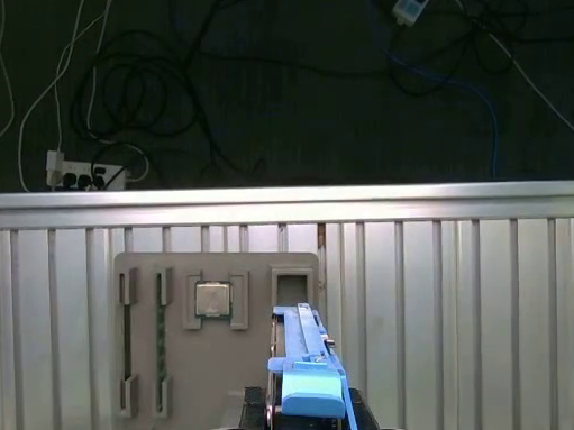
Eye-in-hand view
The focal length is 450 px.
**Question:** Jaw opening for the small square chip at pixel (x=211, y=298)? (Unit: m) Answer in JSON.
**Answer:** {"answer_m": 0.034}

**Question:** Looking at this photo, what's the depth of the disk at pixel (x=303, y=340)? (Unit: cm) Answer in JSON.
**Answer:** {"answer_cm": 17.6}

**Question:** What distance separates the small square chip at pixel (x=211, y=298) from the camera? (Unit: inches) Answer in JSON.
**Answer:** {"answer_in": 17.1}

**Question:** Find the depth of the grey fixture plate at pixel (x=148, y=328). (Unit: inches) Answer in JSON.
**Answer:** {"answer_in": 17.4}

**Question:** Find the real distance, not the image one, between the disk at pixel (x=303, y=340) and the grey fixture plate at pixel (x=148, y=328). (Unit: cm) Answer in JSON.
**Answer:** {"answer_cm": 30.6}

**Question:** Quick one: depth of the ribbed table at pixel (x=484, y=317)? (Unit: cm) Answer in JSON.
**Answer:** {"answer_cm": 45.3}

